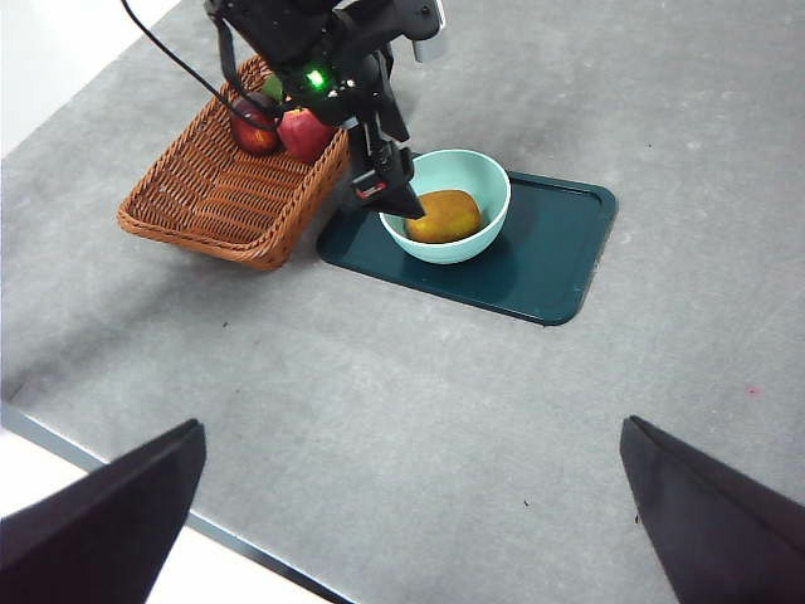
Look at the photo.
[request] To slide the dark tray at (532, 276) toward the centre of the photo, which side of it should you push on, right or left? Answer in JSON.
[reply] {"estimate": "right"}
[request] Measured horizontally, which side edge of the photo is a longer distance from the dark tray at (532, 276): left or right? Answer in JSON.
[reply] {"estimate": "left"}
